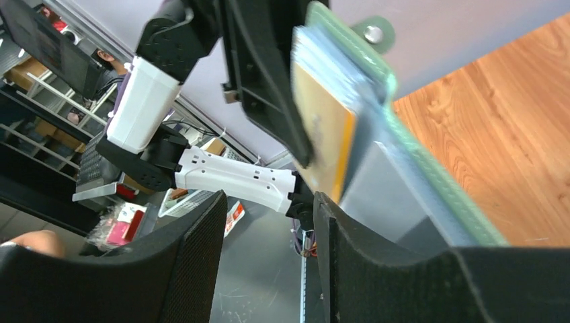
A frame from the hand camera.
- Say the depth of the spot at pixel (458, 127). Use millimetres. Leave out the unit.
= 524
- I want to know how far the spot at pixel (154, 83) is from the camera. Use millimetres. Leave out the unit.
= 327
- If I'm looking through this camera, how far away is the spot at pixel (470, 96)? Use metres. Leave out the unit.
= 0.545
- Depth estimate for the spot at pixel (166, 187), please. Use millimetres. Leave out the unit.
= 463
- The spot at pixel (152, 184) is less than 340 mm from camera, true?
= no
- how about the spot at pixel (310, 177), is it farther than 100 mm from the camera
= yes
